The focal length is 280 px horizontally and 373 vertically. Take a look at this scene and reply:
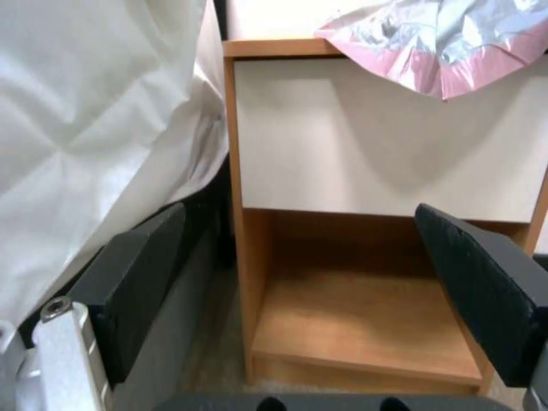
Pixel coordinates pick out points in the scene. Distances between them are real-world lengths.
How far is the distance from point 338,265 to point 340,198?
0.304 metres

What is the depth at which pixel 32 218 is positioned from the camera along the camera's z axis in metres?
0.131

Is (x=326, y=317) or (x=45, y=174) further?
(x=326, y=317)

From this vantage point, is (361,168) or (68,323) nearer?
(68,323)

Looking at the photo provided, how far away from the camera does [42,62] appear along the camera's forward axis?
5.35 inches

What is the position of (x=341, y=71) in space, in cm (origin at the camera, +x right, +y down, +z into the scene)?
(7.6, -11.4, 31.5)

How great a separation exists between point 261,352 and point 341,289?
0.656 ft

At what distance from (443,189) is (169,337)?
438 mm

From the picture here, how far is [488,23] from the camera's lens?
224 mm

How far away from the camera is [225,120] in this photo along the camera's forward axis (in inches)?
21.03

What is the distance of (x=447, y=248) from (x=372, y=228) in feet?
2.008

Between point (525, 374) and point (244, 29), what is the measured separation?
65.8 centimetres

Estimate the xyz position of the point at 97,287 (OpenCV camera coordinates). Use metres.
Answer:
(-0.049, 0.017, 0.077)

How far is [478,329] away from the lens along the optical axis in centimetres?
8.8

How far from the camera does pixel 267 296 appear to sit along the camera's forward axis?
580 millimetres

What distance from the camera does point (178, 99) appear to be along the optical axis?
0.217 m

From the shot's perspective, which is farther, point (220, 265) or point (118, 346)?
point (220, 265)

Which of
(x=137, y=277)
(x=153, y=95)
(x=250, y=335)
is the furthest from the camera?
(x=250, y=335)

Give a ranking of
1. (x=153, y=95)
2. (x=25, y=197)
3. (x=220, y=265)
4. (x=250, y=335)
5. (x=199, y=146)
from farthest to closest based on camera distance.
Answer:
1. (x=220, y=265)
2. (x=250, y=335)
3. (x=199, y=146)
4. (x=153, y=95)
5. (x=25, y=197)

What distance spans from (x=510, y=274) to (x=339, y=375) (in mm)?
460

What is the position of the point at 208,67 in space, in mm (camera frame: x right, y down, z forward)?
(-108, -168, 453)

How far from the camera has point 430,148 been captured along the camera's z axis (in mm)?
326

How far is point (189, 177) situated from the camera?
1.253ft
